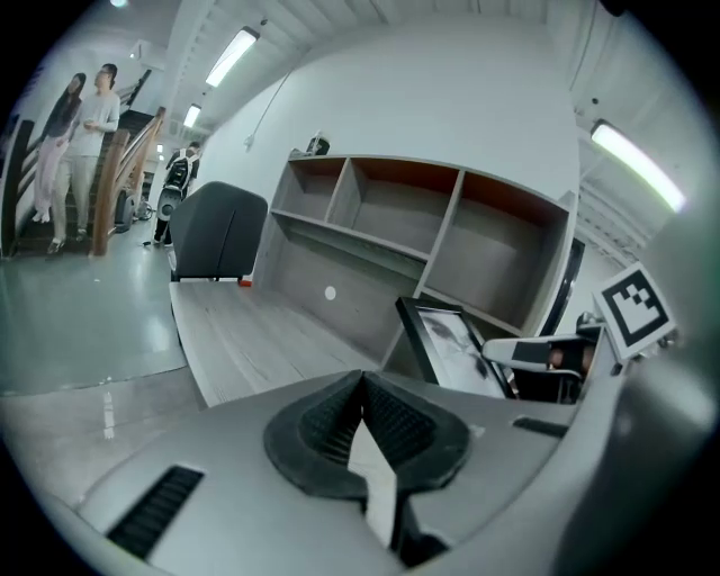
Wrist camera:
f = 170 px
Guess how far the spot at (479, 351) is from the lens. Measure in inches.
7 inches.

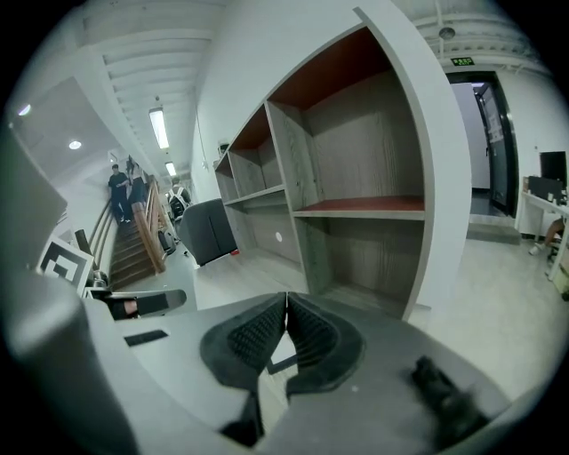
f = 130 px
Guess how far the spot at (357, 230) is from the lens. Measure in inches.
13 inches.

